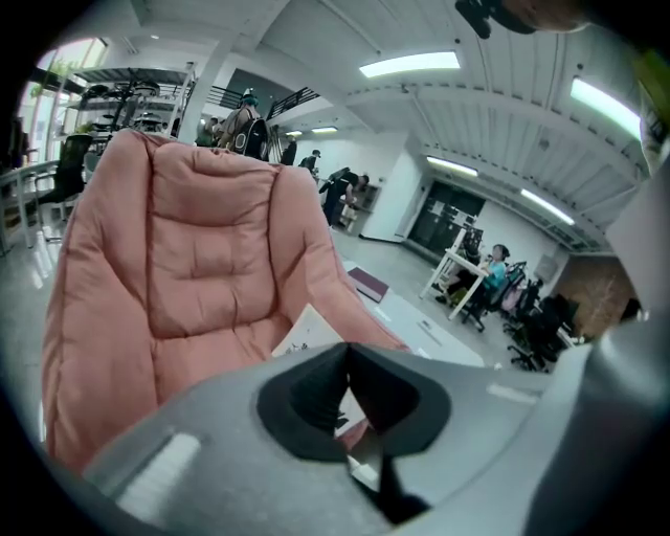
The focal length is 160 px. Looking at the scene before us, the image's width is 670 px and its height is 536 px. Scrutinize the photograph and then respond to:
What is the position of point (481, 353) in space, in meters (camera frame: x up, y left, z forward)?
(-1.131, -1.804, 1.518)

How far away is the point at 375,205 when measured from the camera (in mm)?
3428

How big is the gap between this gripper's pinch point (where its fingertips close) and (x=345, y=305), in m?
0.25

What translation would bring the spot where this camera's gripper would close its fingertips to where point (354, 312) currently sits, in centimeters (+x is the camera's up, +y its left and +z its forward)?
(-4.9, -1.9, 23.5)

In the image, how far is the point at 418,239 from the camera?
4879 millimetres

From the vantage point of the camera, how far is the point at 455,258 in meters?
1.77

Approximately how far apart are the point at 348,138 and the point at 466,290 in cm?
442.0

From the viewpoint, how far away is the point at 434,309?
2079 mm

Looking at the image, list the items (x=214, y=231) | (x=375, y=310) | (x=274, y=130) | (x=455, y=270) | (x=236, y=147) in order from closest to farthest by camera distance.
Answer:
(x=214, y=231), (x=375, y=310), (x=236, y=147), (x=455, y=270), (x=274, y=130)

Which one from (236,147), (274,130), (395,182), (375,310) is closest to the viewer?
(375,310)

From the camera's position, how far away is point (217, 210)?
33.8cm

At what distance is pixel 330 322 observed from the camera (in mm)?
335

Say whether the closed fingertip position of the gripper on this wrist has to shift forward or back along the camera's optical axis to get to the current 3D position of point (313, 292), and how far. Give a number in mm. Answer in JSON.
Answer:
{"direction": "forward", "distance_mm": 264}

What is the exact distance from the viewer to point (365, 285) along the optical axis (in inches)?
29.89

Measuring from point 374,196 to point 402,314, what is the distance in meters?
3.30

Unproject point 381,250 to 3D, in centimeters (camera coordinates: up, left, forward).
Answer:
(36.6, -89.1, 354.3)

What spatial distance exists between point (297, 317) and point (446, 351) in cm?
66.6

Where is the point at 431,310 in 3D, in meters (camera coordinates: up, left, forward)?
(-0.618, -1.260, 2.029)

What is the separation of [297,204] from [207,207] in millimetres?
249

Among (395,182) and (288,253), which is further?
(395,182)

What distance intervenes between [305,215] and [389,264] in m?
2.73

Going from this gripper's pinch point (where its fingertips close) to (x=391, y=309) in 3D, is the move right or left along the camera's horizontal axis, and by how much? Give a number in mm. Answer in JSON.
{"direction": "right", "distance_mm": 228}

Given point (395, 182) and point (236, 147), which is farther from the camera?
point (395, 182)

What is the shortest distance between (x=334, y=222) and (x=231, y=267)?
3392 millimetres

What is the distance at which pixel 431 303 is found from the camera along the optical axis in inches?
87.10

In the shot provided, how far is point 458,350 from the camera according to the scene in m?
0.62
